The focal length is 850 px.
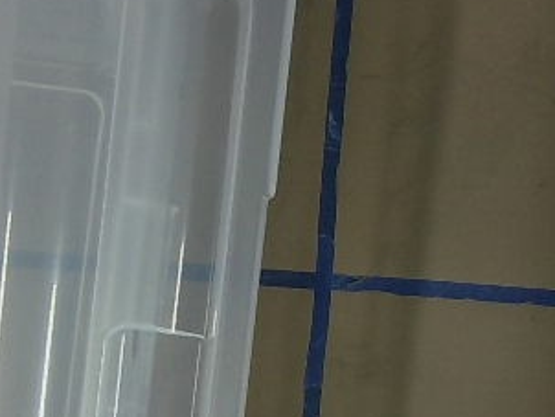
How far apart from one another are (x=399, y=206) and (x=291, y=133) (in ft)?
0.247

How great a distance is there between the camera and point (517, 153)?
500mm

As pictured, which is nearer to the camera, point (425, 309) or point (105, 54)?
point (105, 54)

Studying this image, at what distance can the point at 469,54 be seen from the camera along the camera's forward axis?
0.499m

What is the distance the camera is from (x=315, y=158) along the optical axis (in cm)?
49.2

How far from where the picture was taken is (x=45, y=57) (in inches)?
16.87

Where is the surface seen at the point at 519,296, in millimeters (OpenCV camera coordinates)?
(141, 52, 499)

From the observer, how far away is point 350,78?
494 mm

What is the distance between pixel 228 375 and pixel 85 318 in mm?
128

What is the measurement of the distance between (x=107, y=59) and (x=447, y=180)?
0.664 ft

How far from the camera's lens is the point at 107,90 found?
17.03 inches

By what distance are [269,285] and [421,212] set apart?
9.8cm

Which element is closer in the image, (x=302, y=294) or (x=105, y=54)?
(x=105, y=54)

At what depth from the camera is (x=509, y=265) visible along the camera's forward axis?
499 millimetres

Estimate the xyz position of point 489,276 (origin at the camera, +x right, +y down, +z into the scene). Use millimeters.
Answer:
(124, 40, 498)

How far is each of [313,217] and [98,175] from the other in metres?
0.126

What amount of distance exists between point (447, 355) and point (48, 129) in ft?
0.841

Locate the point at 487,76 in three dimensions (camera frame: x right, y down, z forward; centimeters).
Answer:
(12.0, -7.5, 49.9)

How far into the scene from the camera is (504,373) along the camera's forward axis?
0.498 meters

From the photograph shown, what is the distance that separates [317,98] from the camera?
49.3 cm
